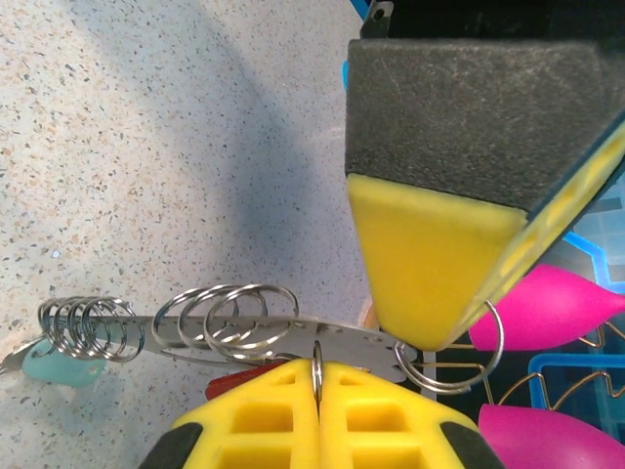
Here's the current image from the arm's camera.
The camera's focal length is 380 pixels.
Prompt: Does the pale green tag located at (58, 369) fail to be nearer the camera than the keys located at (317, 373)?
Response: yes

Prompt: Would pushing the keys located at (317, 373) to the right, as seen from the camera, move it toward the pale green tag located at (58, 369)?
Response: no

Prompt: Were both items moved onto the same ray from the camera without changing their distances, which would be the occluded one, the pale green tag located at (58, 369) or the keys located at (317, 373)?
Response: the pale green tag

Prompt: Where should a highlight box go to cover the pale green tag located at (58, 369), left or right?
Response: left

